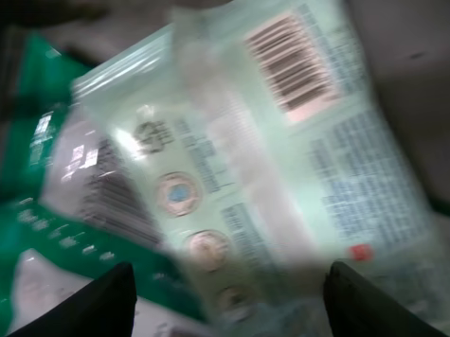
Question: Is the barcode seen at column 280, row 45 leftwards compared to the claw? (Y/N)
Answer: N

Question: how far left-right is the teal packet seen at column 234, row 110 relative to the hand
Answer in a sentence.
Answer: It's 2 millimetres to the right.

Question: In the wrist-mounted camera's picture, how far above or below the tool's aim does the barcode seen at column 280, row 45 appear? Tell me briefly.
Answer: Target offset 66 millimetres up.

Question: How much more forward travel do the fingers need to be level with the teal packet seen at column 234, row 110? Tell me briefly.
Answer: 16 millimetres more.

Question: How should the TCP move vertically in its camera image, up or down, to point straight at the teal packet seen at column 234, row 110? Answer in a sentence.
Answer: The answer is up.

